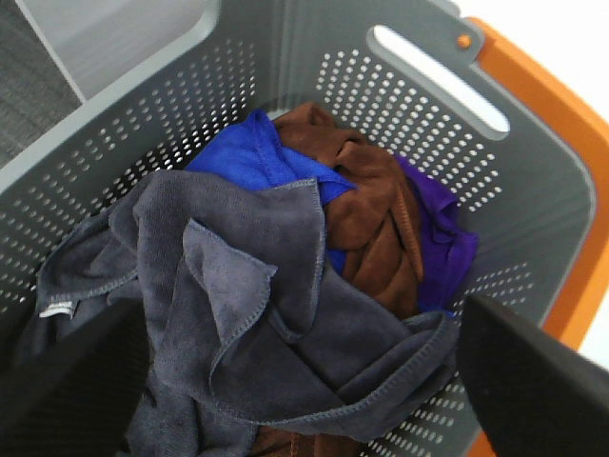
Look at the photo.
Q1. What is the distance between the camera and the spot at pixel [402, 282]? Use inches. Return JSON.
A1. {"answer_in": 12.9}

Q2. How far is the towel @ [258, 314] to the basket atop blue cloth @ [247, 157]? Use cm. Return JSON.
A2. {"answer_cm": 14.0}

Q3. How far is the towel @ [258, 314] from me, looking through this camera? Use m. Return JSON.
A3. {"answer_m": 0.255}

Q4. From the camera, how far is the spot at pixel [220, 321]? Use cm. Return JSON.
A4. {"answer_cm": 28.3}

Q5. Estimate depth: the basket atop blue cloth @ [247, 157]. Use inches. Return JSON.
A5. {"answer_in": 14.0}

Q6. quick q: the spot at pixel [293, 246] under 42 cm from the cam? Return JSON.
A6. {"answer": true}

